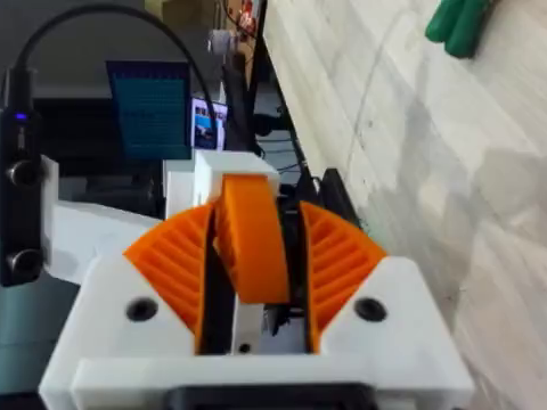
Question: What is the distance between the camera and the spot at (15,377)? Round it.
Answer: Roughly 2.53 meters.

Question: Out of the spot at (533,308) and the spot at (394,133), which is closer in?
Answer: The spot at (533,308) is closer.

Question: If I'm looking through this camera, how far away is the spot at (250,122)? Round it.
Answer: About 0.97 meters from the camera.

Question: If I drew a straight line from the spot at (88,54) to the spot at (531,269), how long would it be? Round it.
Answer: About 3.03 meters apart.

